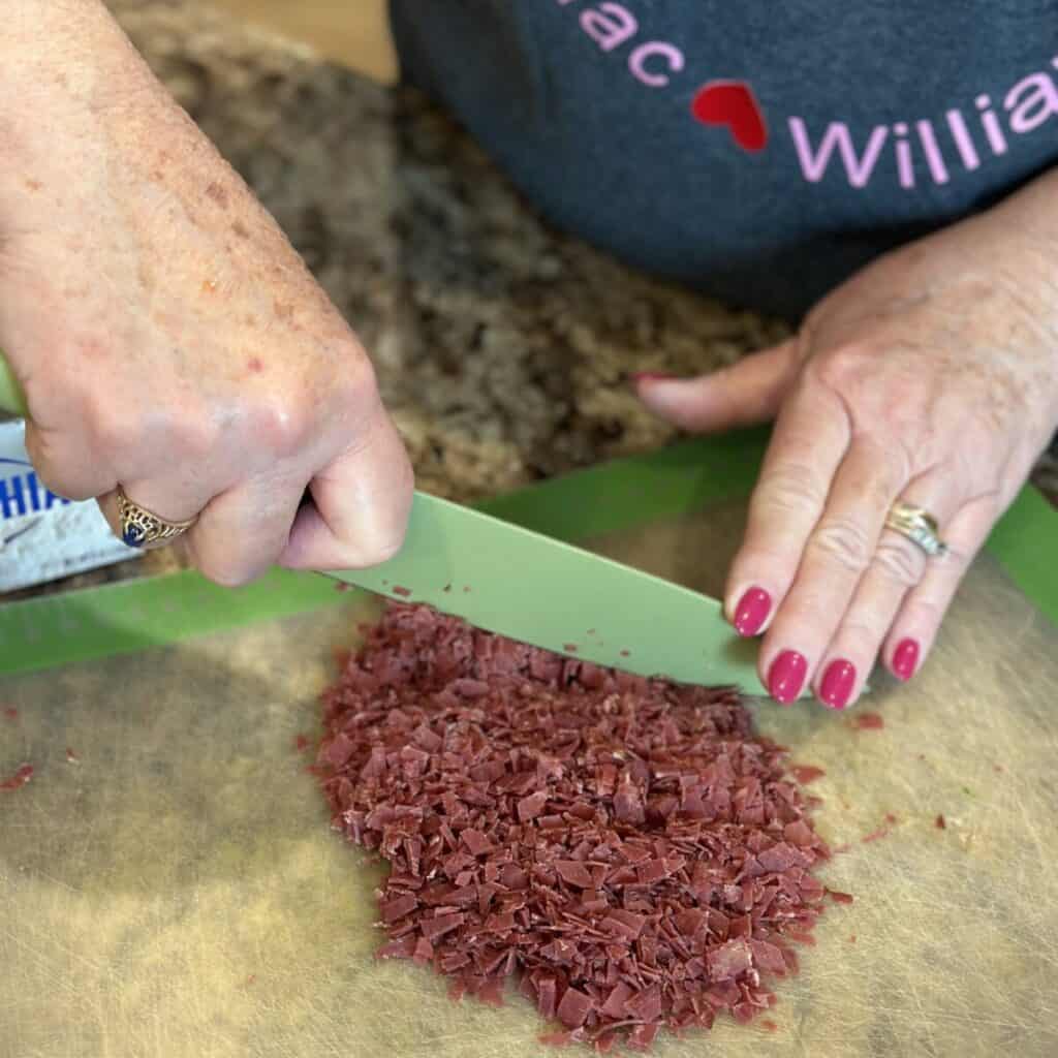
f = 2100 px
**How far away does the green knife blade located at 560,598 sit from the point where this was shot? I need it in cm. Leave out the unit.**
65.3

